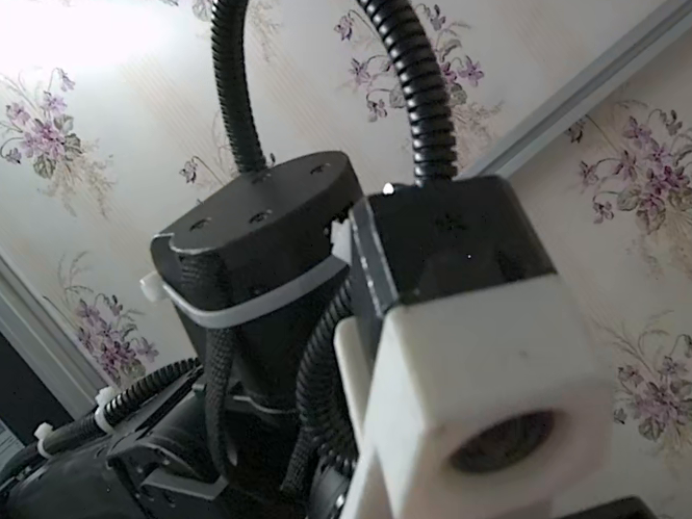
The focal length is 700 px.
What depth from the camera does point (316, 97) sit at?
0.663 m

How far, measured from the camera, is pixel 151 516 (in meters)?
0.340

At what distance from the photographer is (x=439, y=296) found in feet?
0.388

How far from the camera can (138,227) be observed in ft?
2.462

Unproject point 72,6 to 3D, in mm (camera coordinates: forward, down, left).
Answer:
(695, -230, 257)

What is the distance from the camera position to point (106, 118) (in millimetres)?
722

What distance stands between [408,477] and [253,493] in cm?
15.7

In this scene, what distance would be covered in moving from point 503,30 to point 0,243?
0.567 m

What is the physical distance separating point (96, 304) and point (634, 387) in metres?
0.561

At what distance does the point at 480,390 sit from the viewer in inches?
4.33

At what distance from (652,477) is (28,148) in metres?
0.704

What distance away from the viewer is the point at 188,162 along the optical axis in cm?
71.4

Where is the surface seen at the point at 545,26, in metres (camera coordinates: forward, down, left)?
(0.588, -0.193, -0.180)

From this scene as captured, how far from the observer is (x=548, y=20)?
586mm

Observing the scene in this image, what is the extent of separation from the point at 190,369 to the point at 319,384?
144 mm

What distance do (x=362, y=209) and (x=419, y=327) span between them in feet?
0.089

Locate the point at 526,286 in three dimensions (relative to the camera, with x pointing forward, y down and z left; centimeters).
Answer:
(11.7, 0.4, -3.1)

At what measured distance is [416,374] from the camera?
0.368 ft
